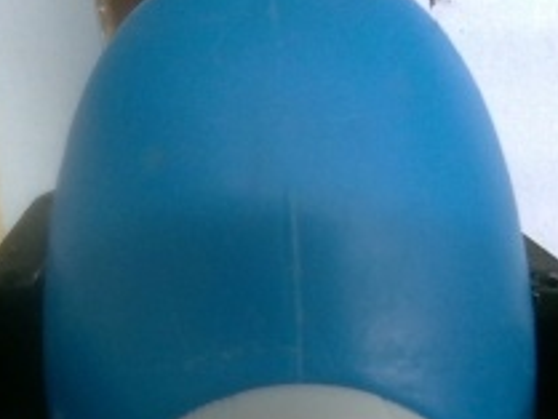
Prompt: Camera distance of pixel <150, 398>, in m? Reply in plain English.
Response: The distance from the camera to pixel <150, 398> is 0.062 m.

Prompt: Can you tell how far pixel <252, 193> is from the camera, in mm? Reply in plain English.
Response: The depth of pixel <252, 193> is 66 mm.

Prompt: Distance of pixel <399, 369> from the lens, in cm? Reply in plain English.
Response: Pixel <399, 369> lies at roughly 6.4 cm from the camera.

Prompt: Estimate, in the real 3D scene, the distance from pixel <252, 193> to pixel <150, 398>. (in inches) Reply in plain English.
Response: Between pixel <252, 193> and pixel <150, 398>, the distance is 1.0 in.

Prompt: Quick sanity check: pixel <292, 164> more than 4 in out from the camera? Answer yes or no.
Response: no

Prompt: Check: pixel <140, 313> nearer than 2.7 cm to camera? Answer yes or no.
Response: no

